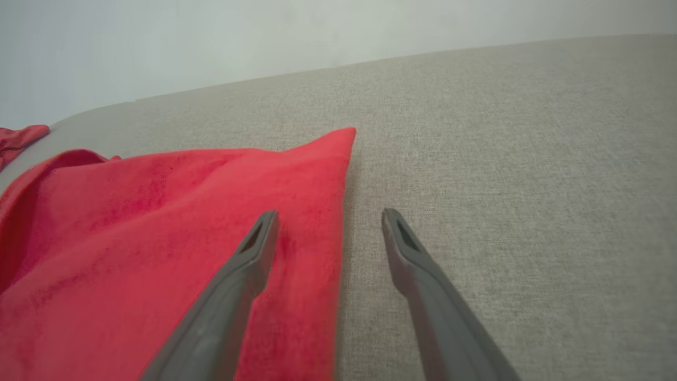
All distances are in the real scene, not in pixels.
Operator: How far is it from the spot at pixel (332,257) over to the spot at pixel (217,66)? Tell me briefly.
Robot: About 21.5 inches apart.
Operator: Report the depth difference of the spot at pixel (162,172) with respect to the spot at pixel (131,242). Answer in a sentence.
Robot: The spot at pixel (162,172) is farther by 0.9 inches.
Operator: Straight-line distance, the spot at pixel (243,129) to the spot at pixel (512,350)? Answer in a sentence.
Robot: It comes to 9.6 inches.
